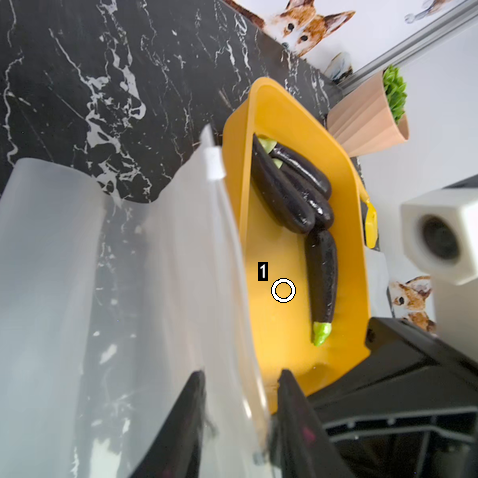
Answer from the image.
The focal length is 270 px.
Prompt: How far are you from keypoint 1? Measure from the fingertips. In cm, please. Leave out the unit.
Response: 26.7

